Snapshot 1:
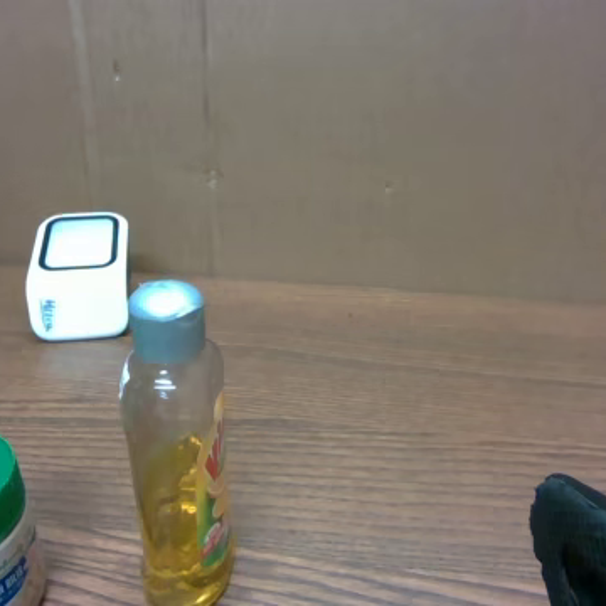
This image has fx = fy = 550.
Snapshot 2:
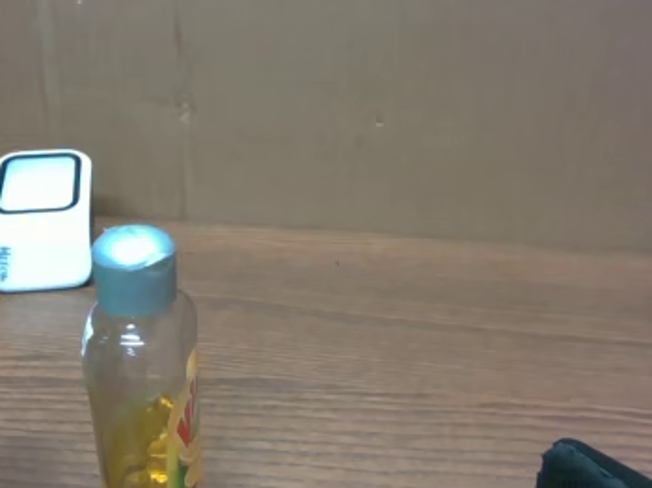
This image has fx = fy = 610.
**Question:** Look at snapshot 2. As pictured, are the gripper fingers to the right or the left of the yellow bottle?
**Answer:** right

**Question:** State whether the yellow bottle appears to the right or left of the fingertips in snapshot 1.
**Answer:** left

